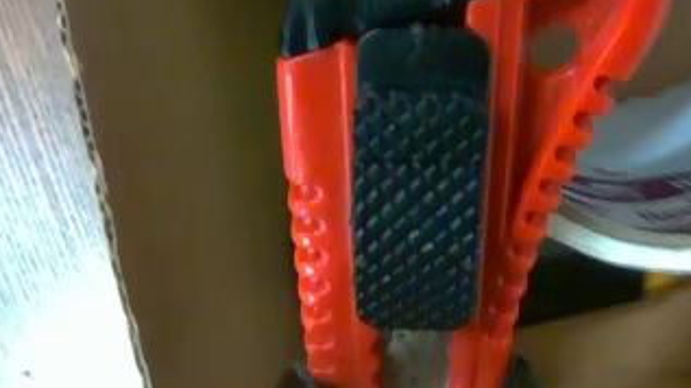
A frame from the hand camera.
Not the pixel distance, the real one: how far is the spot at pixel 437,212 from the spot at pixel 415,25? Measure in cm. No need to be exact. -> 2 centimetres
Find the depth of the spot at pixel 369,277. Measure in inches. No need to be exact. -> 3 inches
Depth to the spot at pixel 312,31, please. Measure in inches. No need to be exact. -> 3 inches
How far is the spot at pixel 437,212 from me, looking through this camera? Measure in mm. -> 72 millimetres
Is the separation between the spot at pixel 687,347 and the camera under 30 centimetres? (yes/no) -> yes
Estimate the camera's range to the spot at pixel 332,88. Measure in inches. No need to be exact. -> 3 inches
